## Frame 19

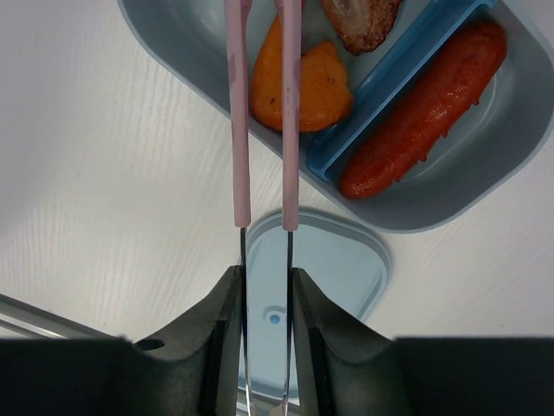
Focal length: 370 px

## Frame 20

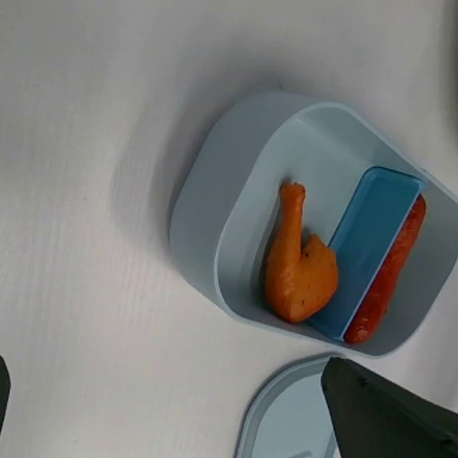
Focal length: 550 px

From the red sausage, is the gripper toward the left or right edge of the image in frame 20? left
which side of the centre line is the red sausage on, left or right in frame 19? right
